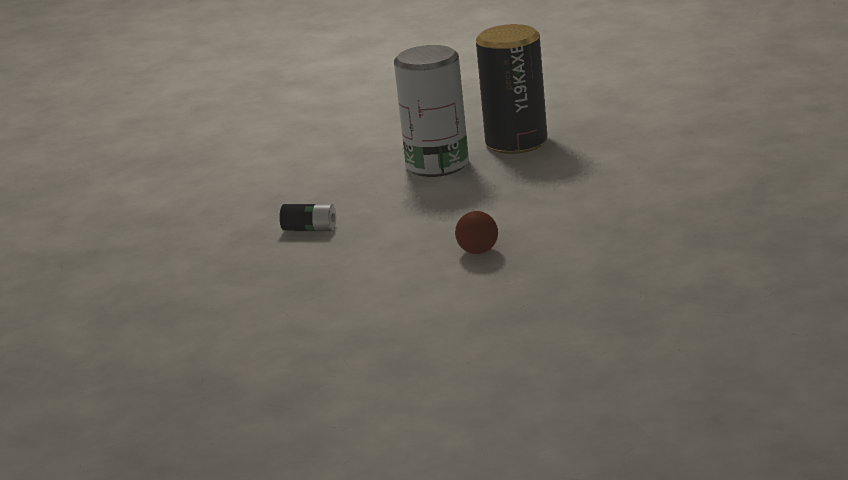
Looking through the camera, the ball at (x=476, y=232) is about 1.62 m away.
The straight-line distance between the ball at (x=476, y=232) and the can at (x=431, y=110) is 0.21 m.
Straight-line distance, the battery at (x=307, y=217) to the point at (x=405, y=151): 0.16 m.
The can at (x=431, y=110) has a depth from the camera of 1.79 m.
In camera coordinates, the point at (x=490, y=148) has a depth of 1.87 m.
